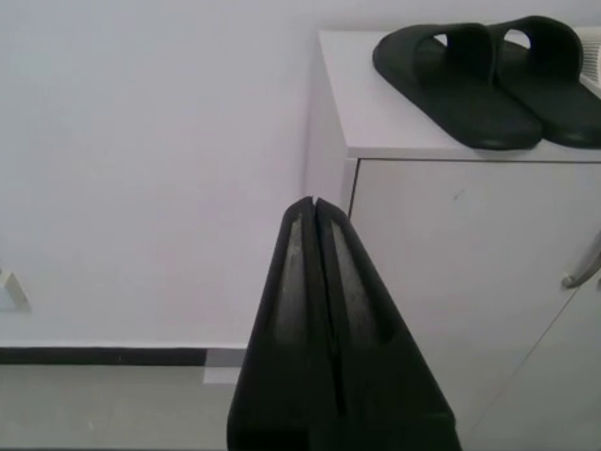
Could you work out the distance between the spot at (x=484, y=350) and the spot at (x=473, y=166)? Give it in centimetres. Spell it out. Twenty-six centimetres
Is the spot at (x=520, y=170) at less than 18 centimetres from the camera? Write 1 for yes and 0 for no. 0
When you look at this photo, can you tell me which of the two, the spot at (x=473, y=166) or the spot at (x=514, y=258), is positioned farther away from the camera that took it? The spot at (x=514, y=258)
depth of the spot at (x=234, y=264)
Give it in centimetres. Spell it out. Seventy-two centimetres
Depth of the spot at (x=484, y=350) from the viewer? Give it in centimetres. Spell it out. Forty-eight centimetres
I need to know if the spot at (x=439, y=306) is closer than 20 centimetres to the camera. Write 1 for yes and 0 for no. 0
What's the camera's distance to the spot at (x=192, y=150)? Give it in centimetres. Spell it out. Fifty-seven centimetres
